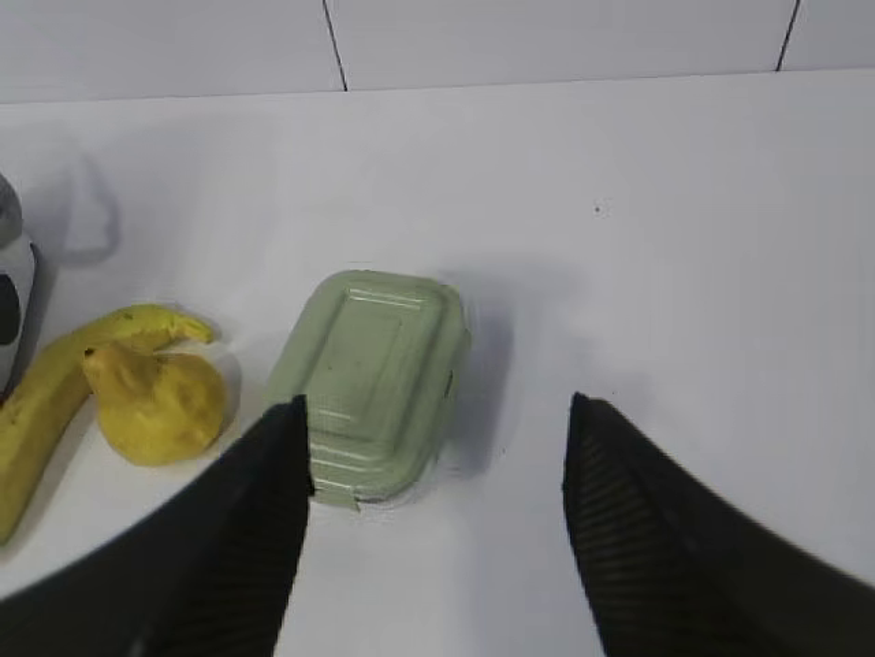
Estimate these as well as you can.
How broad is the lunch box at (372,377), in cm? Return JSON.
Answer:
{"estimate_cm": 10.7}
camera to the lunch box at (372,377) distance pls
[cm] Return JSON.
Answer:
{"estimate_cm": 37.9}
